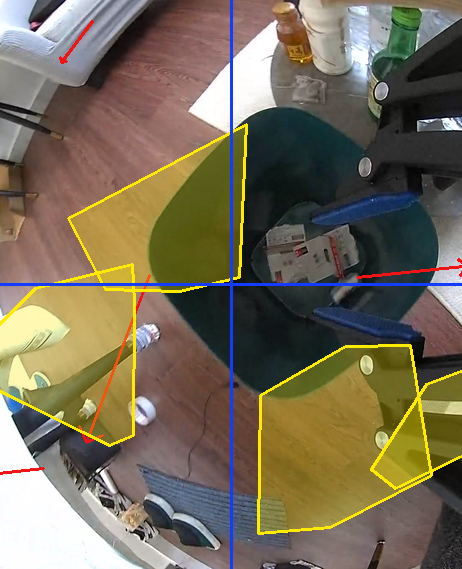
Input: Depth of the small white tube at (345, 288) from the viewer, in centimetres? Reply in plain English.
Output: It's 41.1 cm away.
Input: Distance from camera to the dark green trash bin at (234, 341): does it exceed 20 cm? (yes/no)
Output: yes
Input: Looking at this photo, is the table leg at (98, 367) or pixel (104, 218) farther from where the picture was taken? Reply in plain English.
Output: Farther: pixel (104, 218)
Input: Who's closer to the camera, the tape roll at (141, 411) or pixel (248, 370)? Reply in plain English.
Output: Going with pixel (248, 370).
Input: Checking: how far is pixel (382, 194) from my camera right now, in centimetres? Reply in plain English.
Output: Somewhere near 6.6 cm.
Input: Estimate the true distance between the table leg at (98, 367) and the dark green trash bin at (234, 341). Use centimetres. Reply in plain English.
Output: My estimate is 35.6 cm.
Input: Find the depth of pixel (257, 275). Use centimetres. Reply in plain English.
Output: 49.3 cm.
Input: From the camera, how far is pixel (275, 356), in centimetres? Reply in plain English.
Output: The depth is 28.6 cm.
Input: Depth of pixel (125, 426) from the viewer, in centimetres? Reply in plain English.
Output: About 77.3 cm from the camera.
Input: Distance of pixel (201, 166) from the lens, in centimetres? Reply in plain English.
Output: The camera is 22.8 cm from pixel (201, 166).
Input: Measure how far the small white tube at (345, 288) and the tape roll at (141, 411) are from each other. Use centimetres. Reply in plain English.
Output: Roughly 64.8 cm.
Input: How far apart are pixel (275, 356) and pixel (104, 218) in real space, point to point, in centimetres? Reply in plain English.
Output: Straight line: 65.0 cm.
